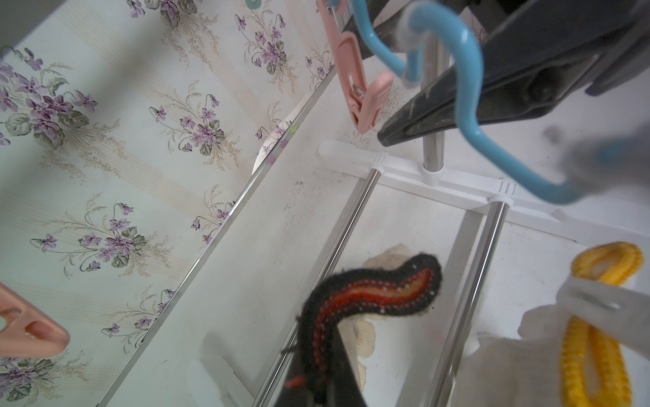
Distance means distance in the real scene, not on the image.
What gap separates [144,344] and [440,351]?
1.684 ft

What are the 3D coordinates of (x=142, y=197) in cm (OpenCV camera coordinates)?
(-30.7, -0.6, 39.1)

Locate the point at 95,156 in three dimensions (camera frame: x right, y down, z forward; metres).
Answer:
(-0.331, -0.060, 0.335)

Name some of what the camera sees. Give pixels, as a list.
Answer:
- beige glove (372, 296)

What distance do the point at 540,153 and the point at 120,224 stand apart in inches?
25.00

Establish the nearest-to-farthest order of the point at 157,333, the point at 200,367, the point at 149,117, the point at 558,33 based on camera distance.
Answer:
the point at 558,33 < the point at 200,367 < the point at 149,117 < the point at 157,333

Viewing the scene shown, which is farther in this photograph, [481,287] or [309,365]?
[481,287]

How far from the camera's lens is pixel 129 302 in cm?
41.5

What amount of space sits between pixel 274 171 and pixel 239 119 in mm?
124

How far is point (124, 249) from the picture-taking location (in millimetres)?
391

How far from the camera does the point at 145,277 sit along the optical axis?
42.5 cm

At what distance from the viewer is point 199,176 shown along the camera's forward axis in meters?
0.453

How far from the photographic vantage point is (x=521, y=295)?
0.799ft

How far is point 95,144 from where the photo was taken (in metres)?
0.331

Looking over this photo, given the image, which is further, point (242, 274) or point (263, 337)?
point (242, 274)

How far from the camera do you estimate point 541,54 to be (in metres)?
0.066

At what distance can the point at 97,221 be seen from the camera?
1.167 ft

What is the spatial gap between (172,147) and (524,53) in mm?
472
